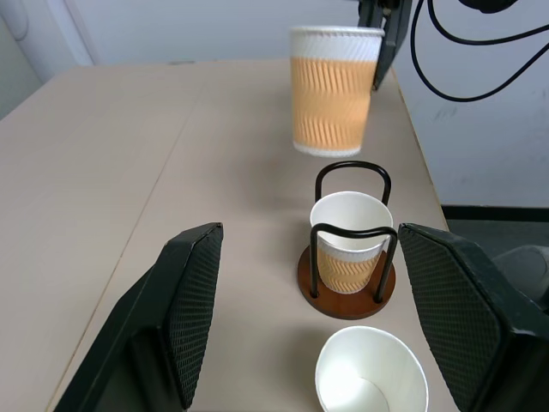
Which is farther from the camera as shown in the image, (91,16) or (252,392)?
(91,16)

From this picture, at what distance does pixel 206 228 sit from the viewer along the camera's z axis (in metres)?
0.09

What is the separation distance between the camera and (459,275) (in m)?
0.07

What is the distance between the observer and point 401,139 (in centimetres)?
51.8

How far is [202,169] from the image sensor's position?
517 millimetres

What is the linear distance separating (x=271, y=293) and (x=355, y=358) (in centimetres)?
11.8

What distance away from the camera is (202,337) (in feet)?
0.26

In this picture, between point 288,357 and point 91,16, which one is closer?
point 288,357

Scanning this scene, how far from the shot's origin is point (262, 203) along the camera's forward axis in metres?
0.46

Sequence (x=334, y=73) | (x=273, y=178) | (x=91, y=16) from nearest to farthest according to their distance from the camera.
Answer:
(x=334, y=73)
(x=273, y=178)
(x=91, y=16)

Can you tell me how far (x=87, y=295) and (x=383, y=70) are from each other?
0.39 meters

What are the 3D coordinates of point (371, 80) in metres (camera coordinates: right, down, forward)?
(0.074, -0.101, 0.267)

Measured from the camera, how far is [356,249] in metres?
0.30

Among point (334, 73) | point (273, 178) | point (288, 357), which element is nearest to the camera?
point (334, 73)

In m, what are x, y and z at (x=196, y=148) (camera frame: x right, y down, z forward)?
(-0.133, -0.099, 0.555)

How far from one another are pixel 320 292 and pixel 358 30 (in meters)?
0.24

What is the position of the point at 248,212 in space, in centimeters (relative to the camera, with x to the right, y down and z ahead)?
(-3.8, 0.6, 44.6)

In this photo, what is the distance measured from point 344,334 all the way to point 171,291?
215 mm

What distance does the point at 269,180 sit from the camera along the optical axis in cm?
48.3

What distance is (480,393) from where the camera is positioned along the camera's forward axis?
0.213 feet

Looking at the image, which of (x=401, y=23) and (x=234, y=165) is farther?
(x=234, y=165)

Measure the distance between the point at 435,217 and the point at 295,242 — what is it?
0.571ft

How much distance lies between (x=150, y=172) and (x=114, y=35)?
0.61 m
